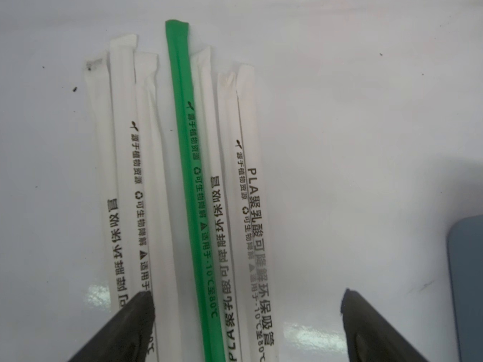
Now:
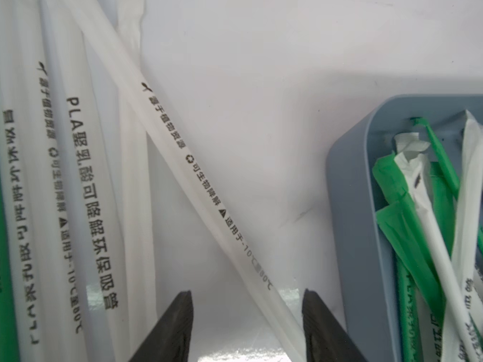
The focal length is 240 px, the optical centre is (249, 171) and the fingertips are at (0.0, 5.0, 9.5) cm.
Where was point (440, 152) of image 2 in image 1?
out of view
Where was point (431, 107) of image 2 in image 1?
out of view
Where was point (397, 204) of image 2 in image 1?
out of view
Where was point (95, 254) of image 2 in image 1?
[264, 296]
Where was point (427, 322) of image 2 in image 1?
out of view
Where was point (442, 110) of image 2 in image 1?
out of view
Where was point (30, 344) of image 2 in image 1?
[230, 361]
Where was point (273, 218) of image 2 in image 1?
[400, 286]
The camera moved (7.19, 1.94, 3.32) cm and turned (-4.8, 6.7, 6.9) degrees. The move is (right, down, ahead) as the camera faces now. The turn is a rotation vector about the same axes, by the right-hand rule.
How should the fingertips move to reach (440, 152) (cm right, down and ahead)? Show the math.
Same point in image 1: out of view, so can't triangulate
Estimated depth ~ 13.0 cm
Right of the camera = (x - centre x) * depth / focal length = (440 - 249) * 13.0 / 240 = 10.3 cm
Down from the camera = (y - centre y) * depth / focal length = (152 - 171) * 13.0 / 240 = -1.0 cm
Offset = (right, down, depth) - fingertips = (10.3, -1.0, 13.0) - (0.0, 5.0, 9.5) = (10.3, -6.0, 3.5) cm
Is that point where the fingertips would close? no
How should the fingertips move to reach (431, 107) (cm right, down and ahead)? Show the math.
Same point in image 1: out of view, so can't triangulate
Estimated depth ~ 12.7 cm
Right of the camera ~ 9.7 cm
Down from the camera ~ -3.2 cm
Offset = (right, down, depth) - fingertips = (9.7, -3.2, 12.7) - (0.0, 5.0, 9.5) = (9.7, -8.2, 3.2) cm
Is that point where the fingertips would close? no
